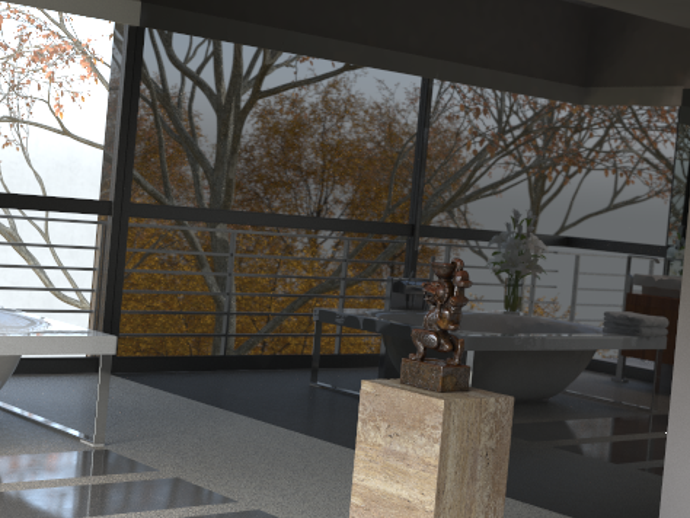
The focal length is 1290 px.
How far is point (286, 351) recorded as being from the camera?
22.2 ft

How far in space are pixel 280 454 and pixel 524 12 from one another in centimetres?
230

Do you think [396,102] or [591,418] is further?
[396,102]

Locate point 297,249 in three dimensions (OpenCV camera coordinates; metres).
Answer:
(-0.25, -0.05, 6.73)

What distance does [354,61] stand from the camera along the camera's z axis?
6.46m

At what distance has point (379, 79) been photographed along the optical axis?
6320mm

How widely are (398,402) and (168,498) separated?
1.68 metres

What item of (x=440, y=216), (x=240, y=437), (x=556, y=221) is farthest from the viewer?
(x=240, y=437)

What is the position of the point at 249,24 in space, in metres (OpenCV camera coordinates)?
(-0.53, -1.30, 7.10)

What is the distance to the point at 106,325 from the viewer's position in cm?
800

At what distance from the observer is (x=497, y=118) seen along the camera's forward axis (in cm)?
576

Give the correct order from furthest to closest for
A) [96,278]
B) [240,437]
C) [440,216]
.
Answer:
1. [96,278]
2. [240,437]
3. [440,216]

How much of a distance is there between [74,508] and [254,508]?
27.5 inches

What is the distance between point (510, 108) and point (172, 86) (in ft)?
8.62

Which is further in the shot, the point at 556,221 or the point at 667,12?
the point at 556,221

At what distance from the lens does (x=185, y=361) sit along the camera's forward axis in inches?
292

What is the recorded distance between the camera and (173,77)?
7.62 m

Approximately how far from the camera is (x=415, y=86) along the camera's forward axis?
6.14 metres

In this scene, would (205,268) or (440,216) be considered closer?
(440,216)

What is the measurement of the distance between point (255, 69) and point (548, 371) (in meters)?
2.54

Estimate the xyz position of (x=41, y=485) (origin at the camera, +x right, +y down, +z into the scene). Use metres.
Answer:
(-1.18, 0.88, 4.99)

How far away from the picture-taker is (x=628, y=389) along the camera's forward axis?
521 centimetres

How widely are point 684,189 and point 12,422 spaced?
129 inches
